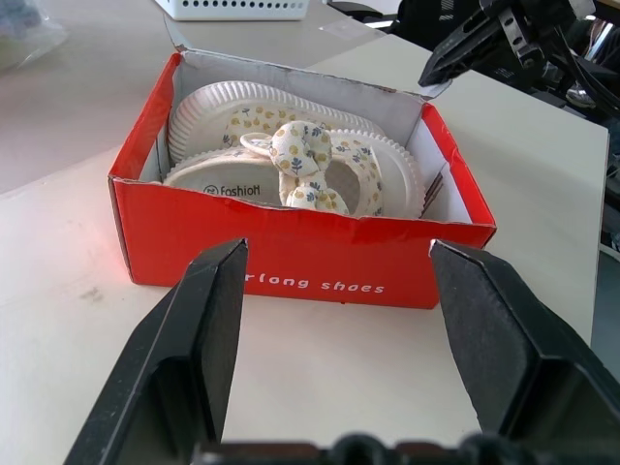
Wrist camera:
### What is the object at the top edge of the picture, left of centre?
It is a white plastic container with rows of small holes in its side.

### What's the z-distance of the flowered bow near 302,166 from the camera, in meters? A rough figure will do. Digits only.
0.21

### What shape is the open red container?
Rectangular, like a shallow box

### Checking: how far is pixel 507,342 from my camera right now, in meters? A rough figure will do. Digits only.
0.07

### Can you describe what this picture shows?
An open red shoebox holding a pair of white shoes with a floral print sits on a pale tabletop, with black gripper fingers in front of it and another dark mechanical gripper at the upper right.

